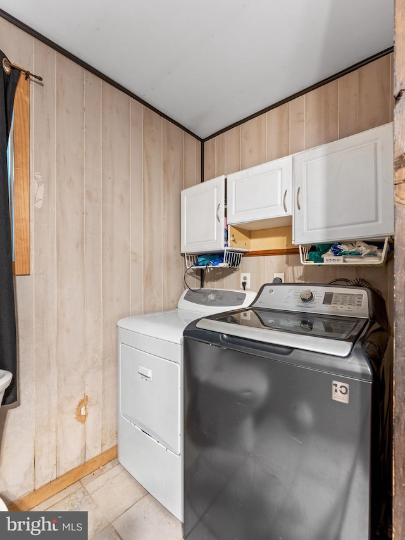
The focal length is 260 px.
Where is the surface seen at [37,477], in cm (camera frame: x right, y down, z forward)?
(-86, 108, 133)

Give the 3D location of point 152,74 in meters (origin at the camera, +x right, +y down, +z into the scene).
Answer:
(-0.32, -1.24, 1.62)

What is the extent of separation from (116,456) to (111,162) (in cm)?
192

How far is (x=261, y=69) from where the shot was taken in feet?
5.16

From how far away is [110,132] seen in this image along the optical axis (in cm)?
167

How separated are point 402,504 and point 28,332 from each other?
1533 mm

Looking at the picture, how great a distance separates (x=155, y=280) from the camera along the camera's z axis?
1.95 meters

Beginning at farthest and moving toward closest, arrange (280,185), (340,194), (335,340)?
(280,185) → (340,194) → (335,340)

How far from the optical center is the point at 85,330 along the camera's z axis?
154cm

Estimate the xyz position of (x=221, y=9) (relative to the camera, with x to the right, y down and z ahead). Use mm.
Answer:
(92, -1239, 1218)

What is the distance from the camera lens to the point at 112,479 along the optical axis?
1.51 metres

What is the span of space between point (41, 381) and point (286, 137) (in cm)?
216

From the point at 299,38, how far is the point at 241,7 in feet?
1.20

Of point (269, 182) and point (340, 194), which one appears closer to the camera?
point (340, 194)

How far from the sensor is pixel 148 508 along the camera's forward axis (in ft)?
4.43

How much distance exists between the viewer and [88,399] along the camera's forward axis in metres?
1.54

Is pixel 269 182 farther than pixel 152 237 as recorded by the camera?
No

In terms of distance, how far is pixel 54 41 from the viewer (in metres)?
1.39

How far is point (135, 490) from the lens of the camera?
145cm

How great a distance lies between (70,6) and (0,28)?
36 centimetres

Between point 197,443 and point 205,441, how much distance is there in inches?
2.4

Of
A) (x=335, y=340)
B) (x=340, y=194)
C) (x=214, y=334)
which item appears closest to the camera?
(x=335, y=340)

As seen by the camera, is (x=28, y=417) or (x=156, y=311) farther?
(x=156, y=311)
